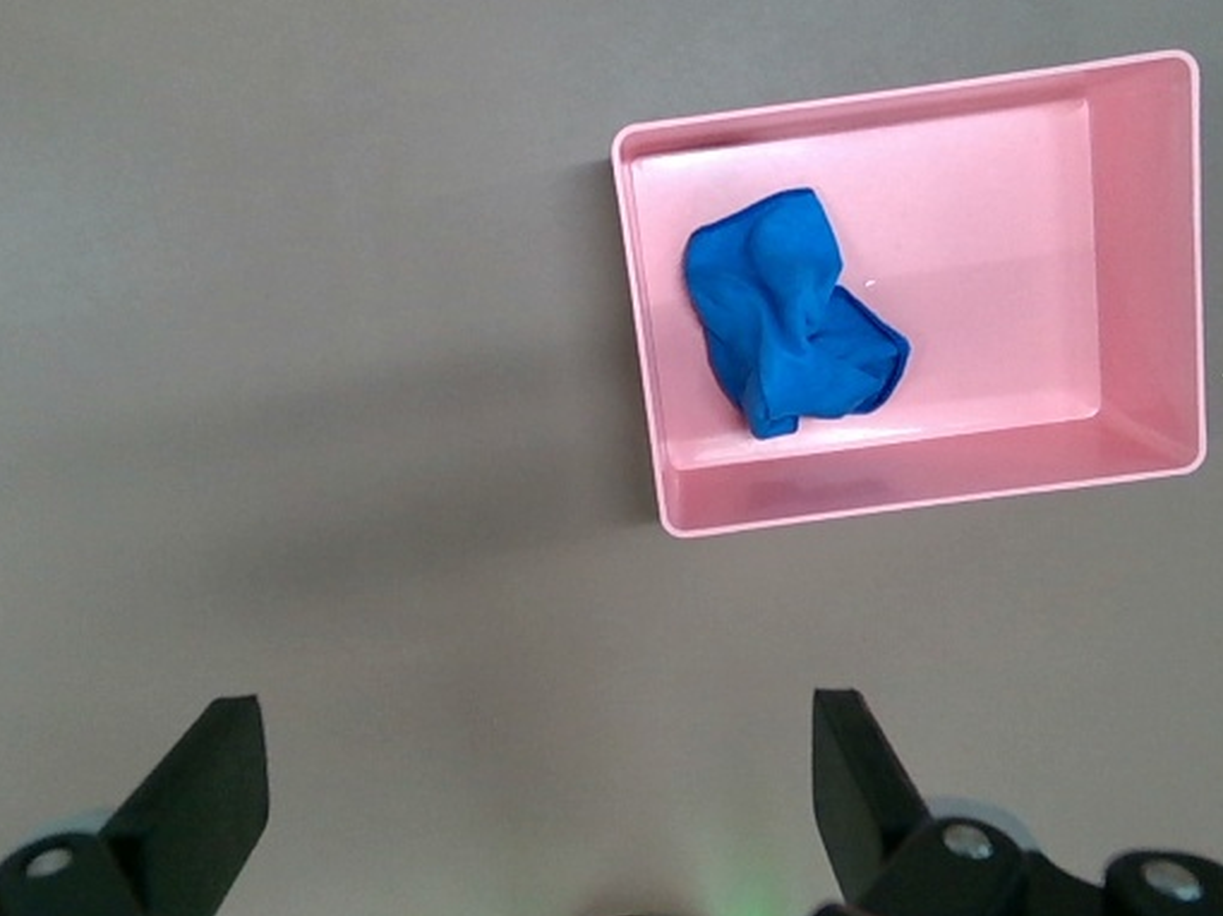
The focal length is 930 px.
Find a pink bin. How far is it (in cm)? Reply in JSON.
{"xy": [1027, 197], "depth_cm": 60.3}
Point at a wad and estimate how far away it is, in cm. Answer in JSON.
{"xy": [787, 308], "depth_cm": 55.8}
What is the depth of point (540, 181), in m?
0.606
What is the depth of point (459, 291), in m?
0.621
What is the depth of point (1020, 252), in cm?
61.0
